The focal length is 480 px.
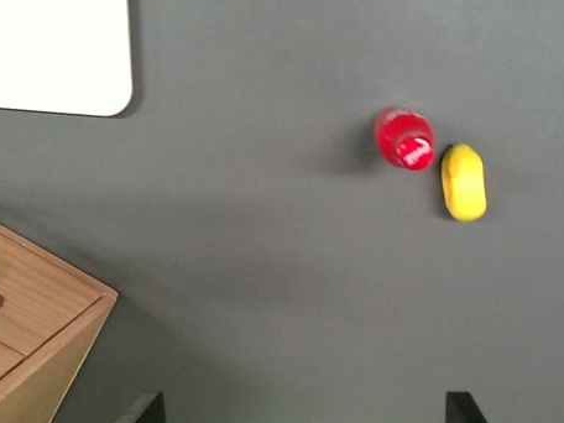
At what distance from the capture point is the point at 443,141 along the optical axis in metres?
0.525

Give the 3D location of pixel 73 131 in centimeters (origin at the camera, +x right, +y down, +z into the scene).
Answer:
(-23.9, -9.1, 57.9)

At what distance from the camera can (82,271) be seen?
0.627 meters

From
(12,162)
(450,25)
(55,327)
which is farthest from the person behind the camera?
(12,162)

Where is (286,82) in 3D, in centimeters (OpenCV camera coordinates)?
(0.6, -14.1, 53.1)

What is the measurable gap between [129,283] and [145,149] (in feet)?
0.581

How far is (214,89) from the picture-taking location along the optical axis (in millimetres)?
544

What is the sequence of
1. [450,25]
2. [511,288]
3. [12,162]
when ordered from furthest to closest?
[12,162]
[511,288]
[450,25]

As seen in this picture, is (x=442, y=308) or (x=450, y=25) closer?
(x=450, y=25)

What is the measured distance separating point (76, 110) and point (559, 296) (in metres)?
0.617

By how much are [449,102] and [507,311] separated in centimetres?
27.1

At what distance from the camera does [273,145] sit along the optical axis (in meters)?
0.552

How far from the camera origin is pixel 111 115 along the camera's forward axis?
1.863 ft

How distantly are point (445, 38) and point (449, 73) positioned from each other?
0.116 ft

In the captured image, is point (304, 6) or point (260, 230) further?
point (260, 230)

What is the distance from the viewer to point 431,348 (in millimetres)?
598

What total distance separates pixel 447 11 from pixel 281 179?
25.3 centimetres

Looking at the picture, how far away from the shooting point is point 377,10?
49.8 centimetres

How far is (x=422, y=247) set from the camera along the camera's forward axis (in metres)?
0.562

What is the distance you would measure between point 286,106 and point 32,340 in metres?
0.356

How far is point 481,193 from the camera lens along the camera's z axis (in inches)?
19.27

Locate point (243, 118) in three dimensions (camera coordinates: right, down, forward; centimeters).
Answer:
(-4.2, -10.4, 54.8)
